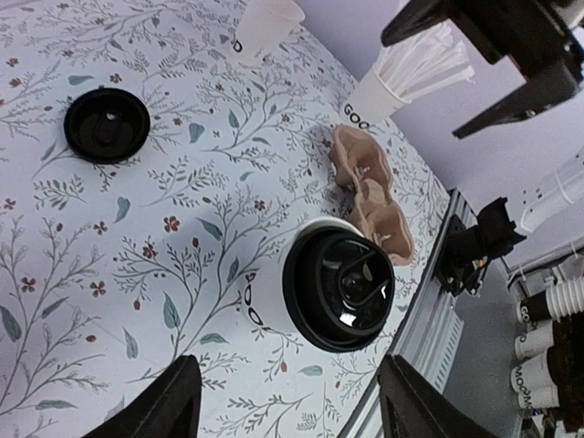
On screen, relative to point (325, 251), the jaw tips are lower.
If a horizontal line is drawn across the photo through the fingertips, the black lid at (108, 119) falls above it.
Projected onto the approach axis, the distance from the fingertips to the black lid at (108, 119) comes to 0.228 m.
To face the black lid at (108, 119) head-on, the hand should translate 0.190 m left and 0.058 m up.
